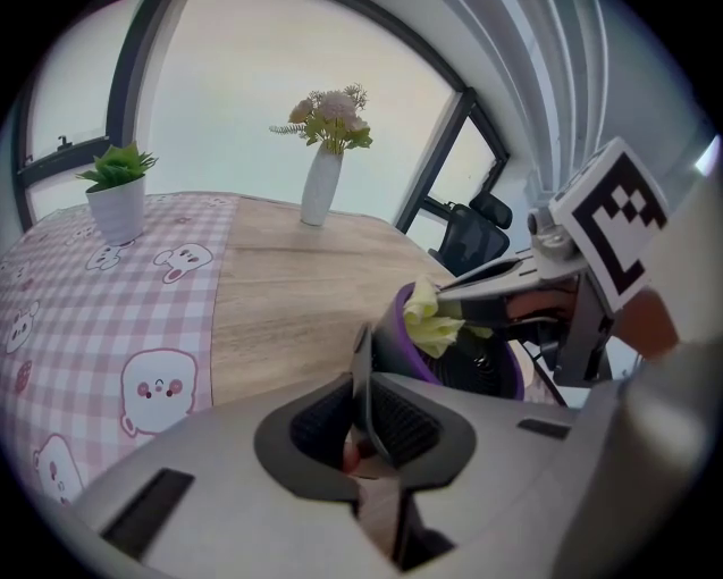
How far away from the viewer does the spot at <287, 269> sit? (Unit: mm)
245 mm
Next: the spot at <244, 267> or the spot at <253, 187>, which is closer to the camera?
The spot at <244, 267>
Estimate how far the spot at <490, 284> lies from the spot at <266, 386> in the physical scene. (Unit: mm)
197 mm
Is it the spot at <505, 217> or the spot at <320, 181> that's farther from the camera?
The spot at <505, 217>
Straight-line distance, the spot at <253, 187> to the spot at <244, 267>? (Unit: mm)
770 mm
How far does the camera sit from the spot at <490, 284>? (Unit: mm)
110 mm
